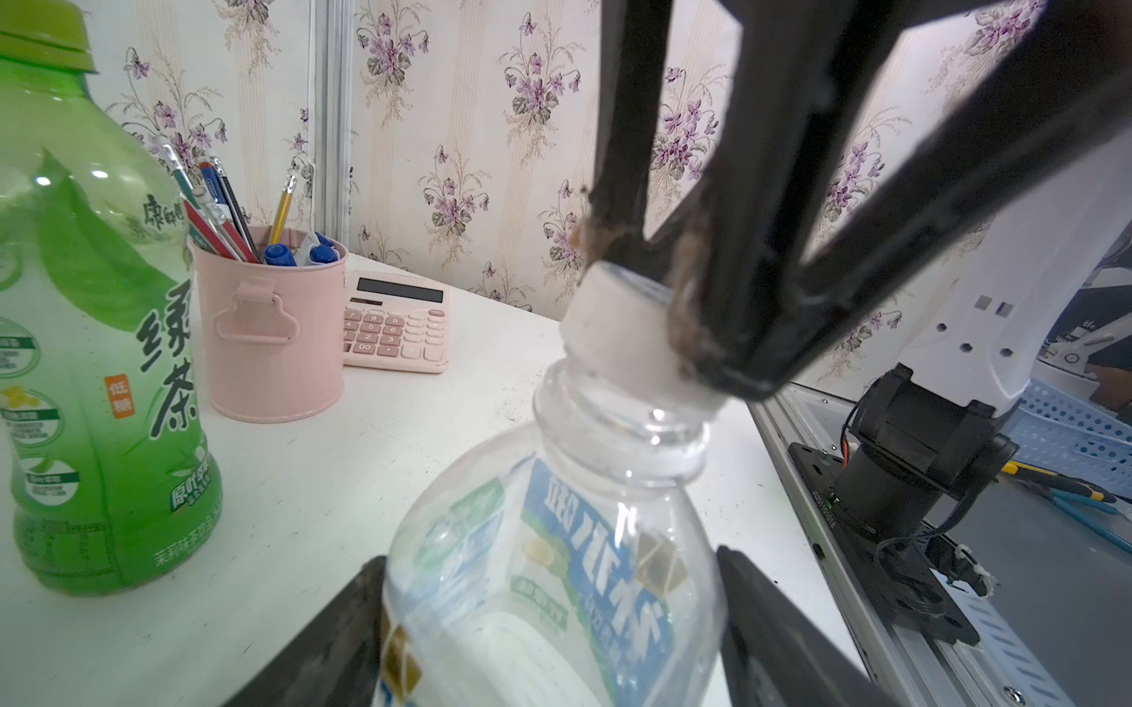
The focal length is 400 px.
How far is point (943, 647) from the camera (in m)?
0.28
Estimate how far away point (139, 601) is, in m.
0.18
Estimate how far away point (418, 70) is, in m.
0.61
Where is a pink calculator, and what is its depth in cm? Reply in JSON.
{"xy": [398, 307], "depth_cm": 46.2}
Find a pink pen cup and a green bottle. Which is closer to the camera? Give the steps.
Pink pen cup: pixel (269, 310), depth ~ 26.0 cm
Green bottle: pixel (115, 475), depth ~ 16.2 cm
Depths: 16.2 < 26.0
Closer: green bottle
